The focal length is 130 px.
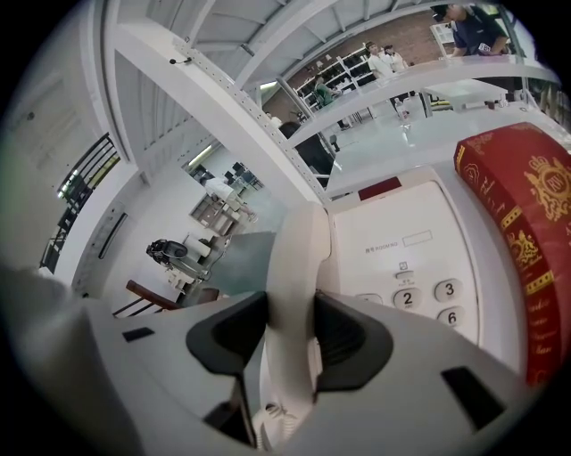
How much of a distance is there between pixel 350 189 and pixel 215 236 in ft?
13.742

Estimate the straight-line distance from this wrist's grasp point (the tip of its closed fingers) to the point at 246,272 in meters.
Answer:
1.811

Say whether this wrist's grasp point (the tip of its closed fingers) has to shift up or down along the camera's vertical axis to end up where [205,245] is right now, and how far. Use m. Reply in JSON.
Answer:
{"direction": "down", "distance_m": 0.487}

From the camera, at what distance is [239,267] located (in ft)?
6.313

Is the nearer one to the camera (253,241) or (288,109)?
(253,241)

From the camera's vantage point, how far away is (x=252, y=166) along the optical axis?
30.71 inches

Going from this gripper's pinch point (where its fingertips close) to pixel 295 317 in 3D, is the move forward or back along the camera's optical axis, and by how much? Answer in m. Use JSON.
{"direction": "back", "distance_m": 0.021}

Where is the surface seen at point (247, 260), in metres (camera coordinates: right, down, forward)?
(-0.593, 0.498, 1.885)

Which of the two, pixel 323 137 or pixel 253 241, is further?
pixel 253 241

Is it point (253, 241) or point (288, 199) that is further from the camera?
point (253, 241)

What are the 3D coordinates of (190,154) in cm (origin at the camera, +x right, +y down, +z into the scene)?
(-352.4, -260.0, 389.0)

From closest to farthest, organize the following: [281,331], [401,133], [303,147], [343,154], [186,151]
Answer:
[281,331]
[401,133]
[343,154]
[303,147]
[186,151]

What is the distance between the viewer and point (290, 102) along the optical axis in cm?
417.5

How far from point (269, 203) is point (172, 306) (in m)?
3.171

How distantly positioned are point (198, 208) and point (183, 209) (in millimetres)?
442

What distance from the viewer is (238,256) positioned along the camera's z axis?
2164mm

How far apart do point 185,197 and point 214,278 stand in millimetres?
2607

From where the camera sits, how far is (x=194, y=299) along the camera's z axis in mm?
2380

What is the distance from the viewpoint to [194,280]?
10.112 feet

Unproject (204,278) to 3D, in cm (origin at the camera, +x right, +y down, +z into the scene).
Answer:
(-182.1, 113.5, 256.0)

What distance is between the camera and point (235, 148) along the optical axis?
2.287 ft

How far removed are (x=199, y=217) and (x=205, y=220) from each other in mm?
205

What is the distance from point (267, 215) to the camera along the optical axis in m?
3.073

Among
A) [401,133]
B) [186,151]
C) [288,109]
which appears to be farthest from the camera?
[288,109]

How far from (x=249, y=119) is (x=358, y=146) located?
0.893 metres

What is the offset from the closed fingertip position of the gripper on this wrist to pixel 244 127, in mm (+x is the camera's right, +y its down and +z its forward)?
(-213, -555, 471)

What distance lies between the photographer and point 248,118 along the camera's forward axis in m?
0.588
